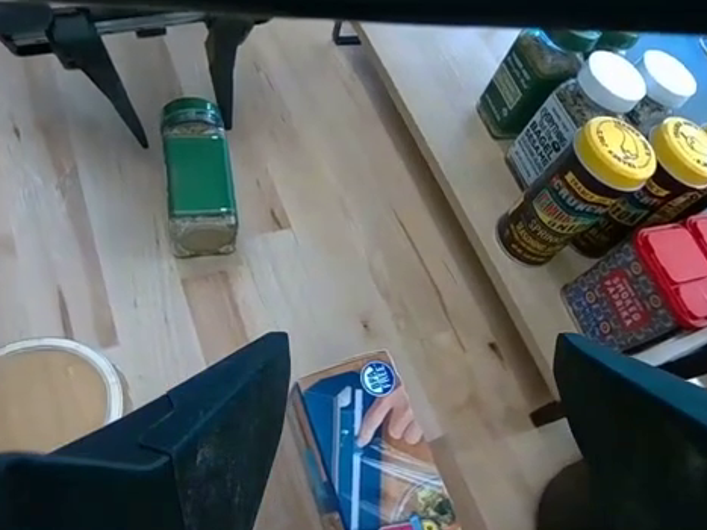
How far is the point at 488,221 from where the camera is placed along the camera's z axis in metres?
0.375

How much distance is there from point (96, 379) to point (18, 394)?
0.089ft

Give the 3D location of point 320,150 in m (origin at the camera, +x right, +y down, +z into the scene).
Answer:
(-0.028, -0.098, 0.424)

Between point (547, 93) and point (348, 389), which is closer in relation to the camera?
point (348, 389)

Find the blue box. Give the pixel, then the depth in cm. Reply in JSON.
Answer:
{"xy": [370, 450], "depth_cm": 25.5}

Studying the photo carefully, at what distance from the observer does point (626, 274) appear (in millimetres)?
304

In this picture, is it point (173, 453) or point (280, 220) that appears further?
point (280, 220)

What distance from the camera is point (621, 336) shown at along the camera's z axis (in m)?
0.314

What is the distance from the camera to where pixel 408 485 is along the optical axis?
0.252 m

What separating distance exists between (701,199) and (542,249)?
0.400 feet

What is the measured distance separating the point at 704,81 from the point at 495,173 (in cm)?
255.8

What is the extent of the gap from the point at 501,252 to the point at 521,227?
27mm

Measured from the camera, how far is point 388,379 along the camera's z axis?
0.907 ft

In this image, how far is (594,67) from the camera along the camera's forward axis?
1.040 ft

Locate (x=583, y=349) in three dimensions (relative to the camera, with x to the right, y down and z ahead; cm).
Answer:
(4.5, 1.6, 9.2)

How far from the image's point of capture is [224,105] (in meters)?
0.379

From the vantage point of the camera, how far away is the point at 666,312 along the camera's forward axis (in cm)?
28.1

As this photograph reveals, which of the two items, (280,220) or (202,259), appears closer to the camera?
(202,259)
